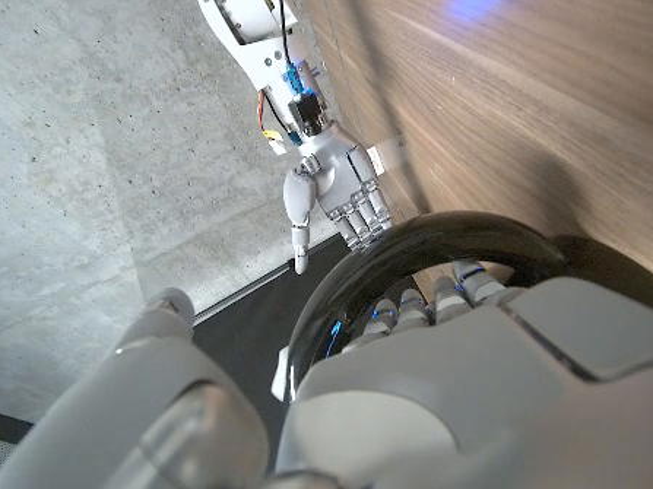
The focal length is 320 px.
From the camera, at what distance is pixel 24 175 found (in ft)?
2.74

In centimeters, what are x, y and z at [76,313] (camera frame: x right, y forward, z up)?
(-79.5, 111.6, -20.3)

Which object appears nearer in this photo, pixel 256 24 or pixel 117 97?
pixel 256 24

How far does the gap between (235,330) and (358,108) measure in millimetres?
721

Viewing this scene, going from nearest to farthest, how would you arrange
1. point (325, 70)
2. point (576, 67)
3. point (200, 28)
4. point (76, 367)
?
point (576, 67), point (200, 28), point (325, 70), point (76, 367)

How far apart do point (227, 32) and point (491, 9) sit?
0.997ft

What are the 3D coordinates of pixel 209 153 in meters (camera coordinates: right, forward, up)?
(-0.312, 0.913, 0.226)

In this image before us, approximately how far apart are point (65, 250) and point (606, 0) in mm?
1201

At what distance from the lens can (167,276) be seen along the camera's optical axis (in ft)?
3.69

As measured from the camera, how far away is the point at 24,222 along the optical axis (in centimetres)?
90.1

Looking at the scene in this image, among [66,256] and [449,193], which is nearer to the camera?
[449,193]

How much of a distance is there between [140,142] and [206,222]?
269mm

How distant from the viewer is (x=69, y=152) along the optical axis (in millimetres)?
828

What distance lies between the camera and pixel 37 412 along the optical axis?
4.426 ft

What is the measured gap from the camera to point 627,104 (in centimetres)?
12.9

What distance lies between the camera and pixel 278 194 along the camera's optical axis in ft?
3.42

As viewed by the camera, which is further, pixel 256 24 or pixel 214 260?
pixel 214 260

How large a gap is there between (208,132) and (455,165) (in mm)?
733

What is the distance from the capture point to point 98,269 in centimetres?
104.0

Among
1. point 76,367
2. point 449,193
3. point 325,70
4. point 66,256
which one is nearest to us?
point 449,193

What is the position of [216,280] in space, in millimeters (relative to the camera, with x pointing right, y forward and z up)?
(-382, 1188, -119)

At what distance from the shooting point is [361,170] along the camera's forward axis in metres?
0.42

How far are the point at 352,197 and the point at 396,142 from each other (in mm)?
124
